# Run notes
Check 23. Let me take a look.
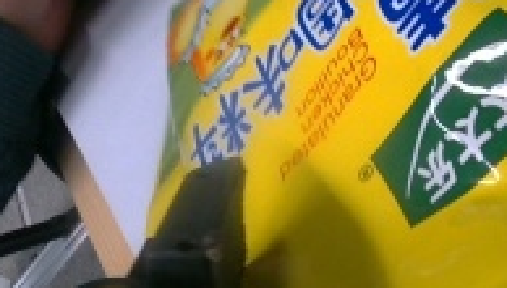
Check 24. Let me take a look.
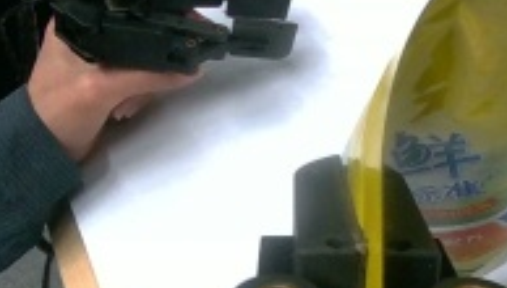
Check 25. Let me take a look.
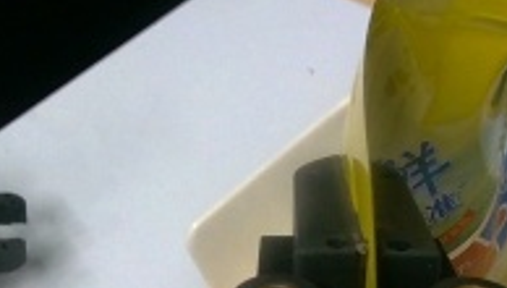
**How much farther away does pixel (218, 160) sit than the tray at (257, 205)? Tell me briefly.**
About 5.4 inches.

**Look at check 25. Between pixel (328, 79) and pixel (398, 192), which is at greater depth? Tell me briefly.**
It would be pixel (328, 79).

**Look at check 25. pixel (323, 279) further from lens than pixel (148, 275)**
Nope.

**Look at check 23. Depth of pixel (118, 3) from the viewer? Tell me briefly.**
I'd estimate 11.7 inches.

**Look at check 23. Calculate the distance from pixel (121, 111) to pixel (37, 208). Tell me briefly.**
Best guess: 53.8 inches.

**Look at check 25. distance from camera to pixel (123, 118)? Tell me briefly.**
That's 18.6 inches.

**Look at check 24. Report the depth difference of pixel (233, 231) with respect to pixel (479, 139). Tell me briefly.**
My estimate is 7.2 inches.

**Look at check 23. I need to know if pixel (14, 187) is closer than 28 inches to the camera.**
Yep.

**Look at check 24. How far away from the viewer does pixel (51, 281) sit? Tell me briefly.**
48.1 inches from the camera.

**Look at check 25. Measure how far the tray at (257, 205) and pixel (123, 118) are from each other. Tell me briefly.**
I get 9.1 inches.

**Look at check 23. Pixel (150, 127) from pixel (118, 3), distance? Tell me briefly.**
approx 3.5 inches

